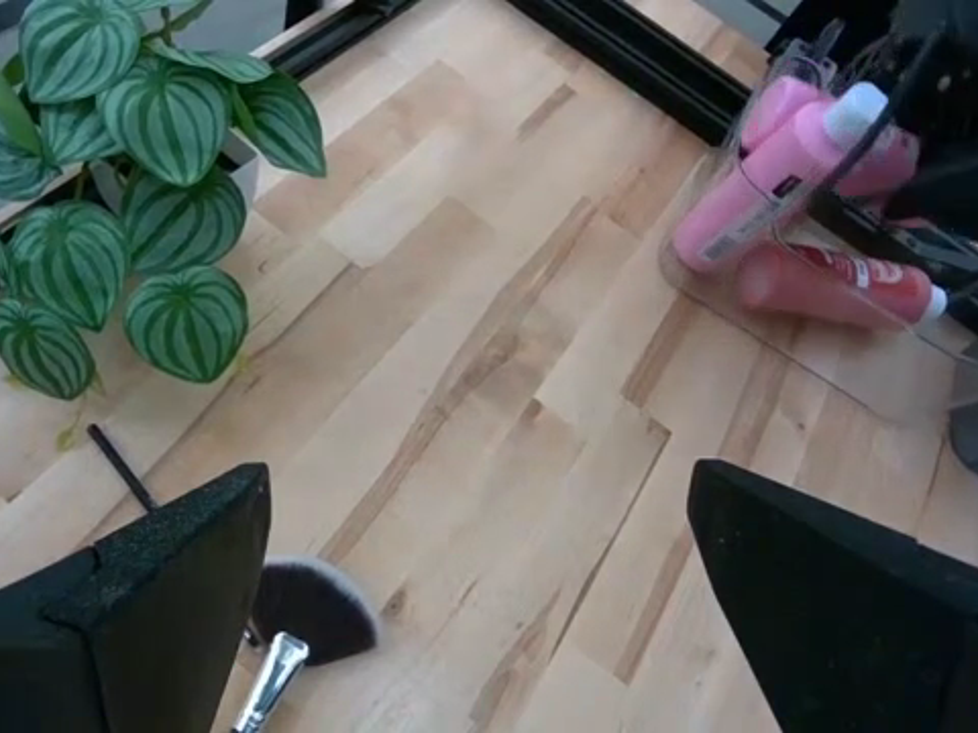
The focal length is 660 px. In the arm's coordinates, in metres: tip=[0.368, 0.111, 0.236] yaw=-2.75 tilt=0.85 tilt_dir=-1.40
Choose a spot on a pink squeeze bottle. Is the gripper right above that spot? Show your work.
Pink squeeze bottle: pixel (803, 151)
Where the gripper would land: (322, 635)
Gap right in the image ≈ 0.246 m
Gap up in the image ≈ 0.256 m
Image right, in the arm's axes = (cos(yaw), sin(yaw)) = (cos(-2.75), sin(-2.75)) = (-0.924, -0.382)
Image up, in the arm's axes = (-sin(yaw), cos(yaw)) = (0.382, -0.924)
Move = gap right × image right + gap up × image up = 0.246 × (-0.924, -0.382) + 0.256 × (0.382, -0.924) = (-0.130, -0.331) m
Goal = tip + move = (0.368, 0.111) + (-0.130, -0.331) = (0.238, -0.220) m
Distance to move = √((-0.130)² + (-0.331)²) = 0.356 m
Lined up (within 0.02 m)? 0.356 ≥ 0.02, so no
